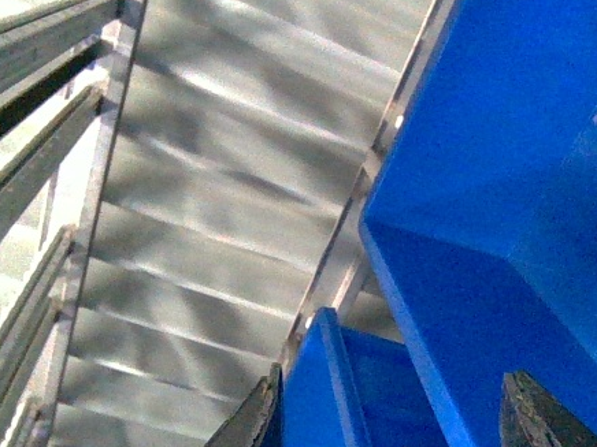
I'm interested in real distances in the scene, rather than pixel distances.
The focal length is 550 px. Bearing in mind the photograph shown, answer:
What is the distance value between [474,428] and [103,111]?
796mm

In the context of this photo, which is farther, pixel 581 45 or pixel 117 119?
pixel 117 119

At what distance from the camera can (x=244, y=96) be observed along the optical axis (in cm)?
93.5

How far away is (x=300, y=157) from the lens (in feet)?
3.210

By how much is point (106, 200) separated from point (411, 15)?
23.76 inches

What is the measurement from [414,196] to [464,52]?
0.127 meters

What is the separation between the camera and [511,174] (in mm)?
485

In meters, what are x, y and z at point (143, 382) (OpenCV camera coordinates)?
(-0.325, 0.334, 1.149)

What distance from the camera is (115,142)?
3.129 ft

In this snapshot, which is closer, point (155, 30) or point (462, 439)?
point (462, 439)

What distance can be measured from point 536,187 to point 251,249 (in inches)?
25.02

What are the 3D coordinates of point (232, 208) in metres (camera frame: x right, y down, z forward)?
(-0.119, -0.026, 1.010)

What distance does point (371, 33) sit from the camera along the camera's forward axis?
90.0 centimetres

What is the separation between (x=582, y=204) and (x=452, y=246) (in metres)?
0.119

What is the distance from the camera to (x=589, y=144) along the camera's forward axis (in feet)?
1.523

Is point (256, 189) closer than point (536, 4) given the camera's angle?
No

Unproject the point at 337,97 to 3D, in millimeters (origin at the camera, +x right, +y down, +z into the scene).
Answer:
(67, -212, 939)

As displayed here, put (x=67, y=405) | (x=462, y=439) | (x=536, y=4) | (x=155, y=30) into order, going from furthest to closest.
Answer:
(x=67, y=405) > (x=155, y=30) > (x=536, y=4) > (x=462, y=439)

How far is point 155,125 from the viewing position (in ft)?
3.104

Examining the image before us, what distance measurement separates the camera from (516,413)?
0.269ft

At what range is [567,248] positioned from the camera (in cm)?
45.6

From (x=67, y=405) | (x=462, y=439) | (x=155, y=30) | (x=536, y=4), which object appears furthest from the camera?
(x=67, y=405)

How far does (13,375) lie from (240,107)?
0.539 meters
